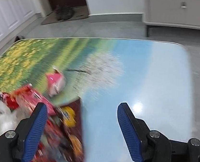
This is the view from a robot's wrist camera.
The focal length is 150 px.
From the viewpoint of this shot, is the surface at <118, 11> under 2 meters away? Yes
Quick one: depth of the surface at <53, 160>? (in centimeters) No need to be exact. About 18 centimeters
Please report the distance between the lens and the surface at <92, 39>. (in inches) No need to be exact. About 15 inches
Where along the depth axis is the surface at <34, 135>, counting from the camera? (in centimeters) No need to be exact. About 8 centimeters
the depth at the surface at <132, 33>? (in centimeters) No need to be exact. About 124 centimeters
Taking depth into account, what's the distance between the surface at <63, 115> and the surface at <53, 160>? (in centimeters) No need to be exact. About 7 centimeters
